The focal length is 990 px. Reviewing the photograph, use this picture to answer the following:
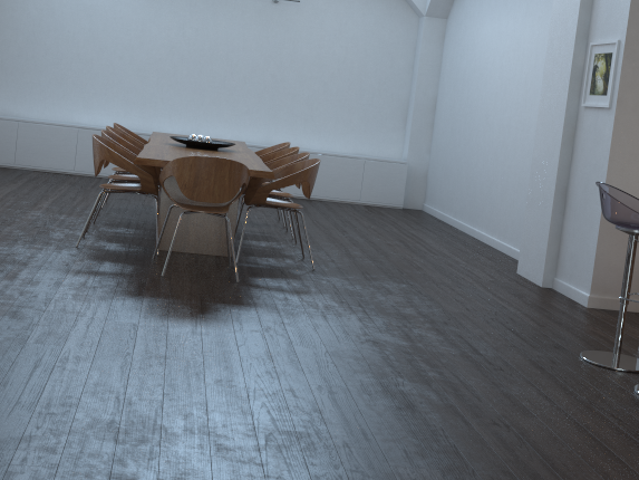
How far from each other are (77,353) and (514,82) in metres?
6.63

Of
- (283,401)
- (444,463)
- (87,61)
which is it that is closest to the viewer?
(444,463)

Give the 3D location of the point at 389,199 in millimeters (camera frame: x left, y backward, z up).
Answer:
(-920, -12987, 537)

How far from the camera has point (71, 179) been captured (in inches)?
467

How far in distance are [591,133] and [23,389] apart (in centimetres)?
508

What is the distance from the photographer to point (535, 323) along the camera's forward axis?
21.7 ft

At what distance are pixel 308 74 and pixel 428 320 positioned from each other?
734cm

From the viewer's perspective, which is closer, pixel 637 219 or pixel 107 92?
pixel 637 219

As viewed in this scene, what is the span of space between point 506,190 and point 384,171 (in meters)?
3.10

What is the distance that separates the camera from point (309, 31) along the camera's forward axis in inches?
510

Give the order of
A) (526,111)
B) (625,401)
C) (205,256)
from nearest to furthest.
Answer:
(625,401)
(205,256)
(526,111)

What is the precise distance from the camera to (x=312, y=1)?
12.9 metres

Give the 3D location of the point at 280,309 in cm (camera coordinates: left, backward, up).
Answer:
(24, -605, -42)

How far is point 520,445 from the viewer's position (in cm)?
409

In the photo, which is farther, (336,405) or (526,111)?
(526,111)

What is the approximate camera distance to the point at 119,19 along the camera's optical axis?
12.6m

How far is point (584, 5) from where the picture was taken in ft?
25.6

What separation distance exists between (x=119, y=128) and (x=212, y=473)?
21.6ft

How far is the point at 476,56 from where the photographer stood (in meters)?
11.4

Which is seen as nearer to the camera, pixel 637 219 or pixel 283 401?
pixel 283 401

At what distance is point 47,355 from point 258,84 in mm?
8863

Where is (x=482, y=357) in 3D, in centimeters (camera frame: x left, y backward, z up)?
(-89, -549, -64)

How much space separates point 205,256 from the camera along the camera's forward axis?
7621 millimetres
